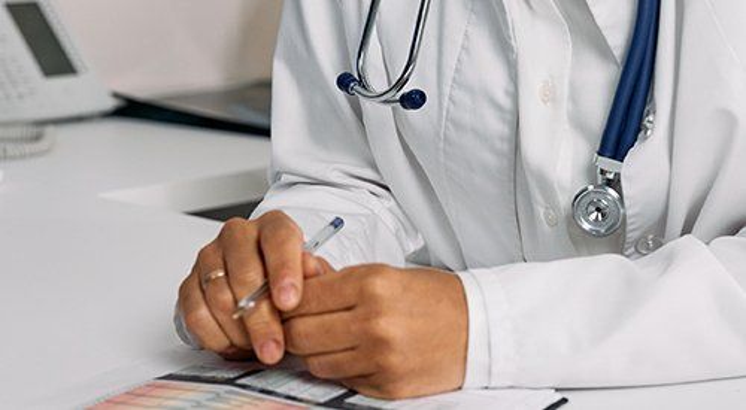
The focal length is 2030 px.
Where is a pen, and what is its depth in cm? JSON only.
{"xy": [308, 248], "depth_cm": 159.9}
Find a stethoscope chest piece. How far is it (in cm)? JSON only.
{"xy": [599, 210], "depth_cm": 166.6}
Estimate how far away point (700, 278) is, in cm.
148.9
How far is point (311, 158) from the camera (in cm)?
188.4
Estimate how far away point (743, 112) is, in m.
1.608
